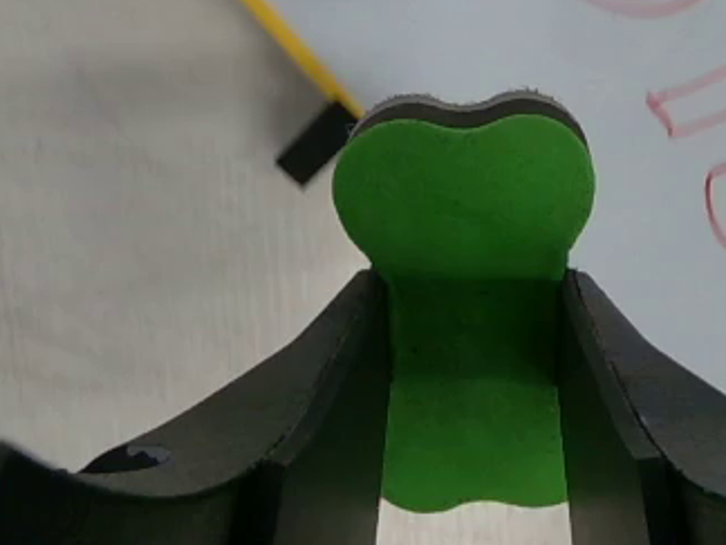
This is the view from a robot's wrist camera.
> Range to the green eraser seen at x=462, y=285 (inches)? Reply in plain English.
Looking through the camera, the green eraser seen at x=462, y=285 is about 5.3 in away.
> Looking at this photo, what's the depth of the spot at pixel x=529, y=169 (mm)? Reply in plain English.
In this image, the depth of the spot at pixel x=529, y=169 is roughly 129 mm.
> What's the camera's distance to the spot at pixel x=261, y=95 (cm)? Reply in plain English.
The spot at pixel x=261, y=95 appears at a camera distance of 28.9 cm.
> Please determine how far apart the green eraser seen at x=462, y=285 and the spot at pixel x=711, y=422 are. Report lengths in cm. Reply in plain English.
Going straight from the green eraser seen at x=462, y=285 to the spot at pixel x=711, y=422 covers 5.8 cm.
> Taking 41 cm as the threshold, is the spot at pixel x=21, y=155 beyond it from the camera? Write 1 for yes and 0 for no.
0
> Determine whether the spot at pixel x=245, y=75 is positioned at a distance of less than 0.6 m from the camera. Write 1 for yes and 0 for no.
1
